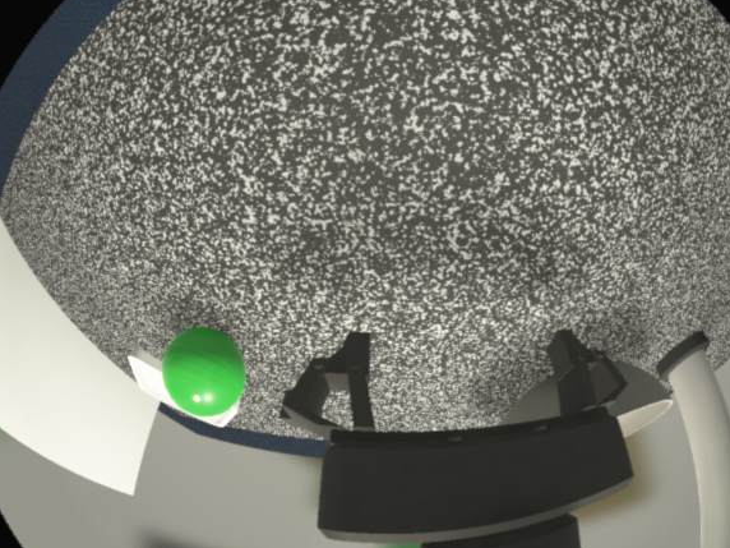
The axial distance from the jaws to point 499,304 is 29 mm.
Measured sideways from the fingers, the position of the ball seen at 203,372 is 155 mm left.
The sideways correction needed to align the end effector with point 308,69 is 68 mm left.
The approach-axis offset between the TCP and point 308,69 is 28 mm.
